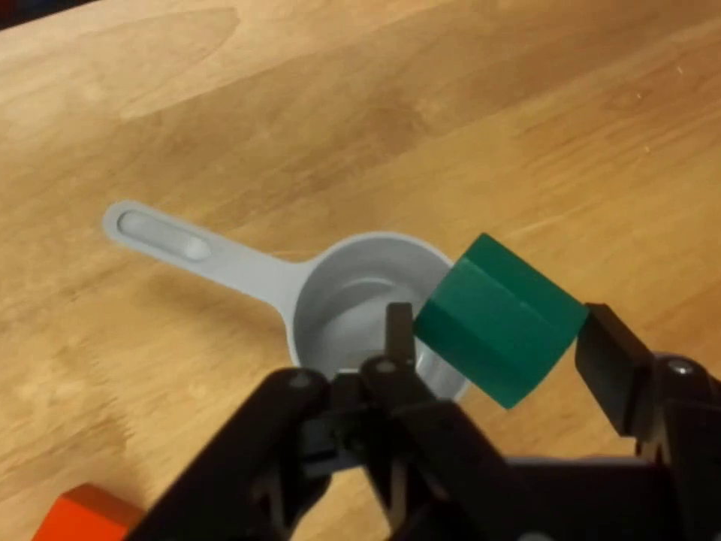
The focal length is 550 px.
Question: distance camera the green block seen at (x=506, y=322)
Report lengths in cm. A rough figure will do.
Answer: 15 centimetres

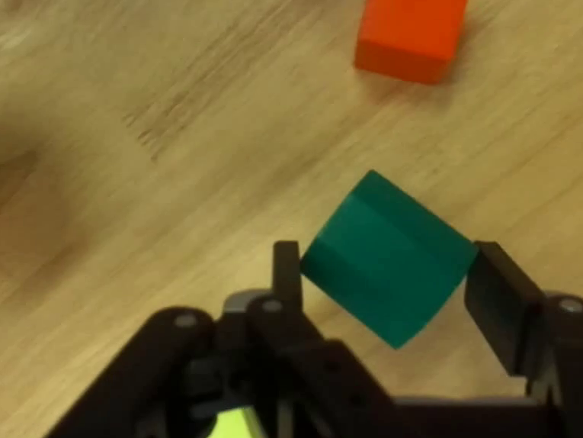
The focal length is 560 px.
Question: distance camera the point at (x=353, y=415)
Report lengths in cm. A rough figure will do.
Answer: 8 centimetres

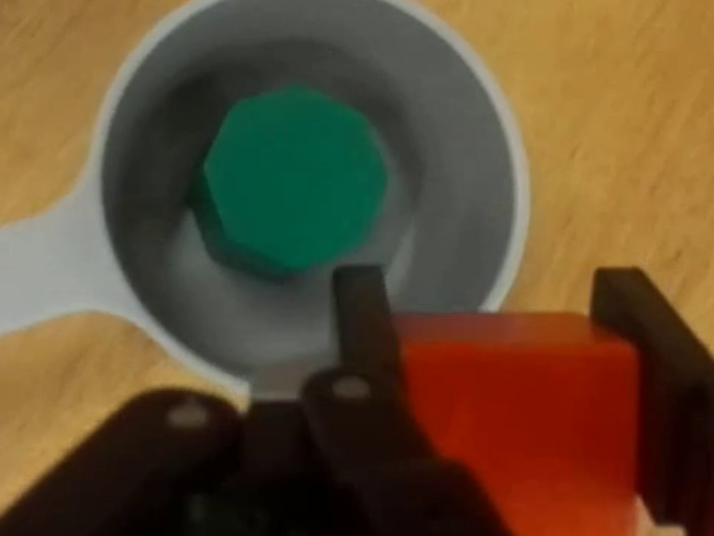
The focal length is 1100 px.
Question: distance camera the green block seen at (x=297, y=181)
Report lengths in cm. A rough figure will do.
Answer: 23 centimetres

